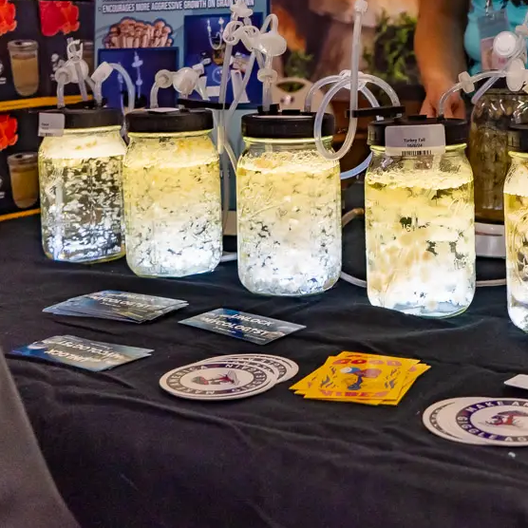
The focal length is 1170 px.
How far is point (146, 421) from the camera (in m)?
0.845
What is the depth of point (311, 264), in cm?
110.0
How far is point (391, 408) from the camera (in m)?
0.840
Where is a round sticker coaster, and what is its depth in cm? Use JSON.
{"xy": [511, 422], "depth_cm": 81.2}
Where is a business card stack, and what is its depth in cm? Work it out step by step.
Position in the image: (82, 352)
Edges: (12, 350), (152, 353)
Apparent size = sqrt((152 - 12)^2 + (353 - 350)^2) = 140 px
True size ≈ 11.6 cm
Distance from the camera = focal length * true size / apparent size = 1170 * 11.6 / 140 = 96.9 cm
